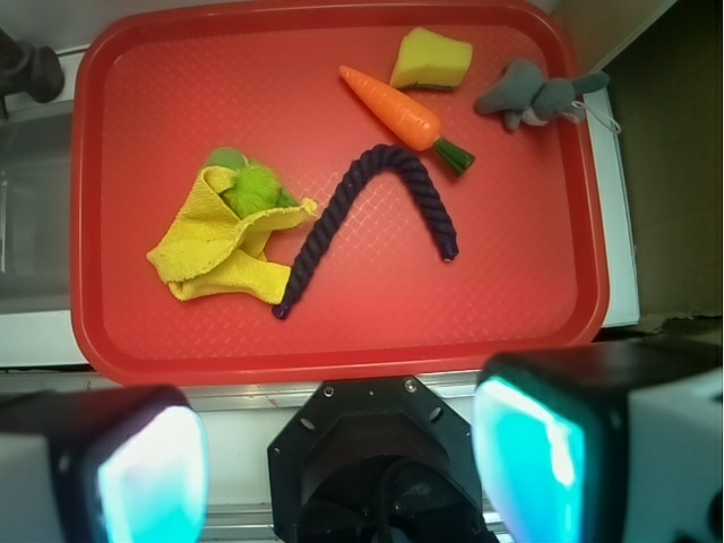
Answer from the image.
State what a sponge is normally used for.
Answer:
Cleaning and scrubbing.
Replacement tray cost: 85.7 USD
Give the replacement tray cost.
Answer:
85.7 USD
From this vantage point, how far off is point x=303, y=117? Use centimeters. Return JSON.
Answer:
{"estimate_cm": 29}
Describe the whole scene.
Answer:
A red tray holds a folded yellow cloth with something green and fuzzy tucked in it, a dark twisted rope, an orange carrot, a yellow sponge and a grey plush toy. The tray sits on a white and metallic surface, with dark gripper parts and glowing cyan areas at the bottom of the view.
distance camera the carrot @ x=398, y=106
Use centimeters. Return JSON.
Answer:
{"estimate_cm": 27}
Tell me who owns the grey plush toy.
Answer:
Can't tell from the photo.
